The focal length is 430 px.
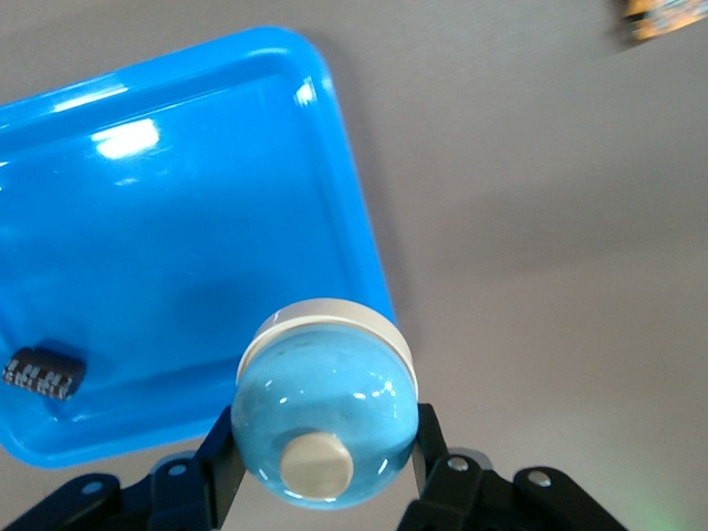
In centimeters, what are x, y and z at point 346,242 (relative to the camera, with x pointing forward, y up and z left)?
(29.3, 1.7, 0.7)

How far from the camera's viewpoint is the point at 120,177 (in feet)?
0.983

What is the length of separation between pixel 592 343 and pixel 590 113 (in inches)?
7.27

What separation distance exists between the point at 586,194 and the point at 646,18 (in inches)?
4.40

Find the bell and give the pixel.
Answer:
[326, 404]

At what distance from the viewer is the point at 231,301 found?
1.093 ft

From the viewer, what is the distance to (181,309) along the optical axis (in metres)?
0.335

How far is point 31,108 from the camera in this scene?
26.2 centimetres

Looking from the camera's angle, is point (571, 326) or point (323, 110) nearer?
point (323, 110)

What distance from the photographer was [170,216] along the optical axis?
0.310m

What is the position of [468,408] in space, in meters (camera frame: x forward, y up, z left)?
(0.375, -0.125, -0.098)

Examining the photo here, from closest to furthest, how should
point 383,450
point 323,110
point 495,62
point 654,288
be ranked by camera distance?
point 383,450, point 323,110, point 495,62, point 654,288

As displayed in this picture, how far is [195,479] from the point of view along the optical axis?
0.356ft

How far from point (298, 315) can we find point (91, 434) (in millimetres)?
323

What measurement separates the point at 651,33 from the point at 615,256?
153mm

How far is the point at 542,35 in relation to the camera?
0.276 m

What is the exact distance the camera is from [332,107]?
0.261m

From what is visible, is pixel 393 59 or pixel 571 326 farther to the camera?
pixel 571 326
